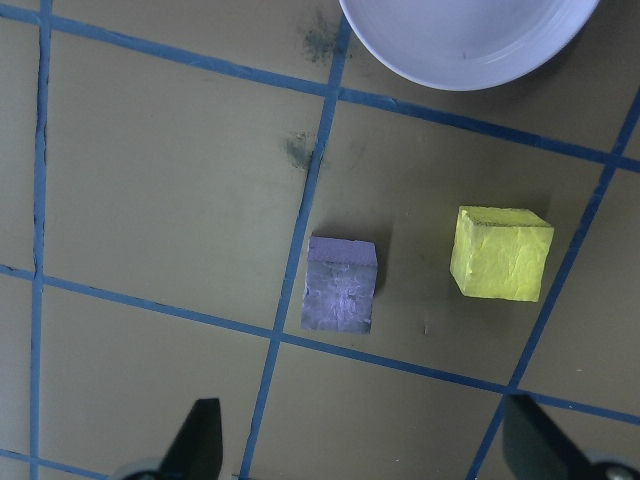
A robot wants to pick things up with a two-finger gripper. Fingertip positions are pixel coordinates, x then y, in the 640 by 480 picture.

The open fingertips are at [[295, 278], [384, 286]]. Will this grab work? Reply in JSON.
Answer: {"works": true}

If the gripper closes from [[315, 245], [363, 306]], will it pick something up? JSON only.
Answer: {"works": false, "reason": "too_narrow"}

